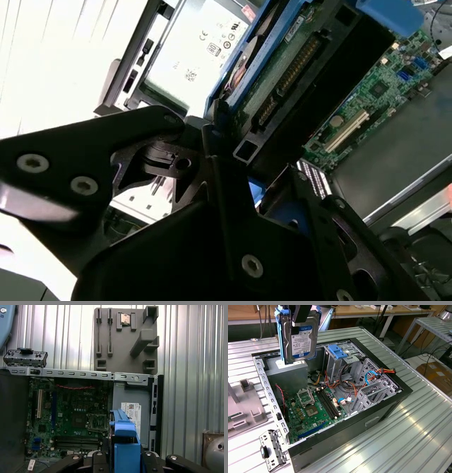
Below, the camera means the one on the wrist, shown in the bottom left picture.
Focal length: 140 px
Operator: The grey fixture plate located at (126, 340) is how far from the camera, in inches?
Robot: The grey fixture plate located at (126, 340) sits about 17.6 in away.
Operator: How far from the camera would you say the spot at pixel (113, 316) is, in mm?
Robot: It's about 444 mm away.
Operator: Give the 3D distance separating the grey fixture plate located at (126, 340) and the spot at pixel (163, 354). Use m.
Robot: Best guess: 0.136 m.
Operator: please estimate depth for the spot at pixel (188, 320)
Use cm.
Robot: I'd estimate 46.7 cm.
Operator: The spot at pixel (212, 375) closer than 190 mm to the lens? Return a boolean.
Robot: False
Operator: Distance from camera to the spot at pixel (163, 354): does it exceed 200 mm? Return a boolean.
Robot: True
